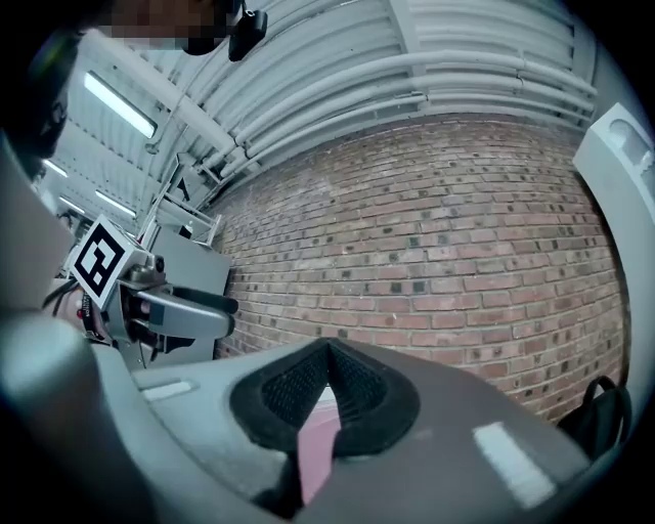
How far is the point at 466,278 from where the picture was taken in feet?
1.404

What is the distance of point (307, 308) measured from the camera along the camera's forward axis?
2.170 ft

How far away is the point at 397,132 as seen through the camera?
0.808m

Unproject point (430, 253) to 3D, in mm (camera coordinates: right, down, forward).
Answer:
(382, -33, 513)

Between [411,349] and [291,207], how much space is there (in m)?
0.981

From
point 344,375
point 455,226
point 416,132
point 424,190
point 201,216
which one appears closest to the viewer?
point 344,375

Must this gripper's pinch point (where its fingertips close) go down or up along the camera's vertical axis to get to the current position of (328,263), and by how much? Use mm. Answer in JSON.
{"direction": "up", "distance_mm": 46}

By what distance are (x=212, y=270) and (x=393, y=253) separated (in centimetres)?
100.0

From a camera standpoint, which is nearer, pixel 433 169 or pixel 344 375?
pixel 344 375

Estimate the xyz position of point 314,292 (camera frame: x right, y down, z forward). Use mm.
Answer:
(-57, 133, 673)

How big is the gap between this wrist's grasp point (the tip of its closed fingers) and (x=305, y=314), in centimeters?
58.3

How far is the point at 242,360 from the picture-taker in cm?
6.3

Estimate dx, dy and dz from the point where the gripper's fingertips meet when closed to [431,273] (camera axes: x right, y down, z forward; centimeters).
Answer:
(37.7, -1.1, 38.5)

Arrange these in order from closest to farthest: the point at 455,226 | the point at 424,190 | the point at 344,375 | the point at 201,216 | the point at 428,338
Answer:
the point at 344,375, the point at 428,338, the point at 455,226, the point at 424,190, the point at 201,216

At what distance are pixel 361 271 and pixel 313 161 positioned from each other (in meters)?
0.963

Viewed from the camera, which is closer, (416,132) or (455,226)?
(455,226)

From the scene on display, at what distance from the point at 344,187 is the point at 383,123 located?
0.732m

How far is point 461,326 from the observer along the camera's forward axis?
0.390 m

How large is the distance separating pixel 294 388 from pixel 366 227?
667 mm

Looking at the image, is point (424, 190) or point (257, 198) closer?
point (424, 190)

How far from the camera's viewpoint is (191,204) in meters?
1.831

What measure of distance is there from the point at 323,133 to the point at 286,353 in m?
1.544

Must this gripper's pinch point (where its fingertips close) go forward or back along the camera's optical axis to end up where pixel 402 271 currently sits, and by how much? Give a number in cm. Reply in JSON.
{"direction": "forward", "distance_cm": 43.3}

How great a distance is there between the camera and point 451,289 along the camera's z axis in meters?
0.442

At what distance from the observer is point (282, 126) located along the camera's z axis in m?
0.966

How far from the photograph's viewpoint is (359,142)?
0.920 metres

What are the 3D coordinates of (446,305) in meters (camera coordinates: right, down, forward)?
(0.399, 0.146, 0.434)
